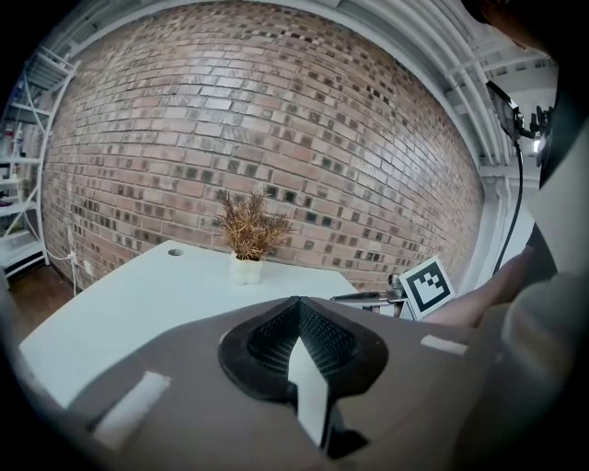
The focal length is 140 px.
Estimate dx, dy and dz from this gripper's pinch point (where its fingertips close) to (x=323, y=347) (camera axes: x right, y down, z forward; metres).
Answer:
(0.010, 0.021, -0.036)

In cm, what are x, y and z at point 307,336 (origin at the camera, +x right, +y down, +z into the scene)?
(0.9, 7.9, 9.1)

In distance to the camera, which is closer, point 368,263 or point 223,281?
point 223,281

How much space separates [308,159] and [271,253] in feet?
1.391

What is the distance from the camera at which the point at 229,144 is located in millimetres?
449

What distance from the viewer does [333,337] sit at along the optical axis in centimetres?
6.7

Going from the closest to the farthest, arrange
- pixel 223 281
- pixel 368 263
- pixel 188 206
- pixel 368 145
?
pixel 223 281 < pixel 188 206 < pixel 368 145 < pixel 368 263

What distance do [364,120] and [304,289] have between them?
0.818 metres

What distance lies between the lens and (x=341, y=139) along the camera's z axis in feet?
1.757

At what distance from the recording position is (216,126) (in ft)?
1.369

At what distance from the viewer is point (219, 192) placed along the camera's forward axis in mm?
484

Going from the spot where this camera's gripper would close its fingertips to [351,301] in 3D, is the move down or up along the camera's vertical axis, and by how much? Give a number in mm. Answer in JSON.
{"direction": "down", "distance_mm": 56}

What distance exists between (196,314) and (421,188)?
1.226m

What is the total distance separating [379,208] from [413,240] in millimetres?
431

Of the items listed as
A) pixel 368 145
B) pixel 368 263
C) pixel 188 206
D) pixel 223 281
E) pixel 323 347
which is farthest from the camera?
pixel 368 263

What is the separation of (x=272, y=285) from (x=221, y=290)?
0.522 ft

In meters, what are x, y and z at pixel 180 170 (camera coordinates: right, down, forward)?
(-0.451, -0.244, 0.425)

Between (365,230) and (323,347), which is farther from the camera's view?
(365,230)

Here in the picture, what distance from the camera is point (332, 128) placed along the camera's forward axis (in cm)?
51.5

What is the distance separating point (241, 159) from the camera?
18.64 inches

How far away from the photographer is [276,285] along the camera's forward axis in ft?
1.419

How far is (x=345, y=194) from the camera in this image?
599 mm

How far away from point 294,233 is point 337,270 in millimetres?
307

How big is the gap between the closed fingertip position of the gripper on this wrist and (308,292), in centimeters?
36.2

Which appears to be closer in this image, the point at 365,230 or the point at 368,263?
the point at 365,230

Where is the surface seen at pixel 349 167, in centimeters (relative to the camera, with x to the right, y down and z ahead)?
(24.0, -29.4, 57.4)

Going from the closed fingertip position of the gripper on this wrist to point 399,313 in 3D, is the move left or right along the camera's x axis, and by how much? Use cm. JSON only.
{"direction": "right", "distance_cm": 14.1}
